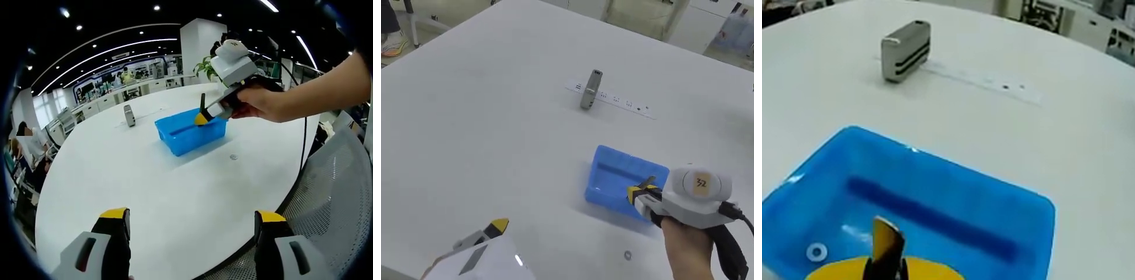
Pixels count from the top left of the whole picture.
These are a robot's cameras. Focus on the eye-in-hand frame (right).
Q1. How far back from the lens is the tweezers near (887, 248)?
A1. 0.088 meters

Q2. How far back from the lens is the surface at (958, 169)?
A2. 0.178 meters

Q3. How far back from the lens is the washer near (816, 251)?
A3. 0.157 meters

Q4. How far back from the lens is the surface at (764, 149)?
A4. 0.223 meters

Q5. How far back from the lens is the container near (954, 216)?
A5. 0.196 meters

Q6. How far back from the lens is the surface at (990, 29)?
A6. 0.662 meters

